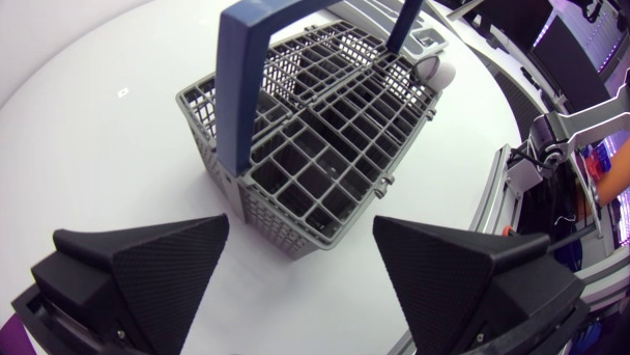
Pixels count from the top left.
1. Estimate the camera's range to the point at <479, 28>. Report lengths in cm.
91.0 centimeters
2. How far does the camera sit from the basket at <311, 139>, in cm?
14.9 centimeters
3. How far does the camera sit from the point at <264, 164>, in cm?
13.3 centimeters
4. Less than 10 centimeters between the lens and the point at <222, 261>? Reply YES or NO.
NO
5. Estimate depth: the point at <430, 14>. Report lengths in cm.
91.4 centimeters
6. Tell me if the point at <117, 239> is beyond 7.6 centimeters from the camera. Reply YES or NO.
NO
